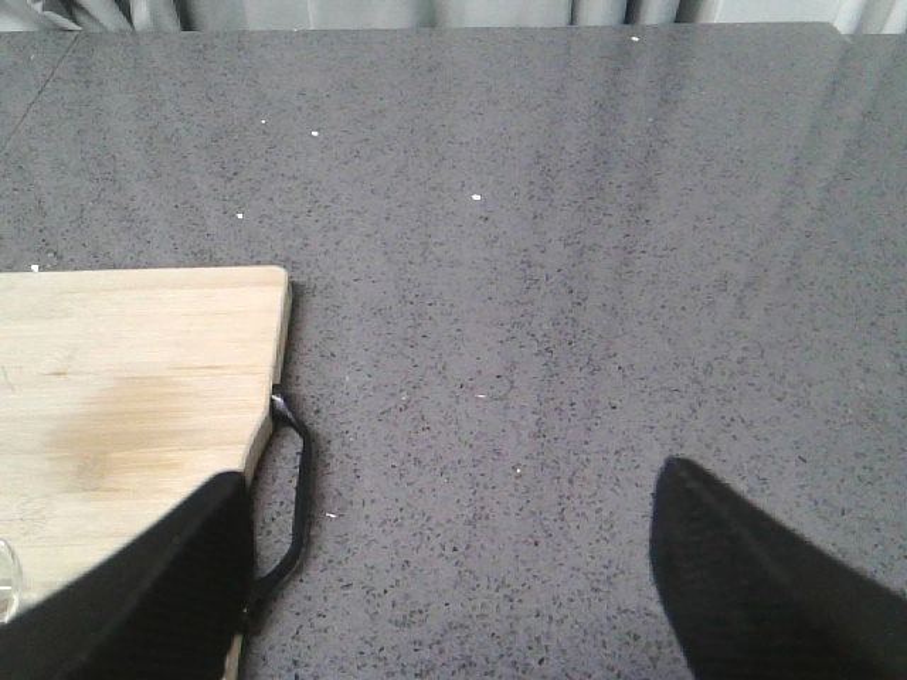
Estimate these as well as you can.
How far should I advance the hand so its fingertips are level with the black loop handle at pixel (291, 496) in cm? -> about 16.9cm
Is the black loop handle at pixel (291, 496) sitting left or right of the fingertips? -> left
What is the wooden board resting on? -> A dark grey speckled surface
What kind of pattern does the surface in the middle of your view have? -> Fine light speckles
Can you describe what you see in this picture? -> A pale wooden board with a black handle on its side lies on a dark speckled surface, with two blurry black gripper fingers at the bottom of the view.
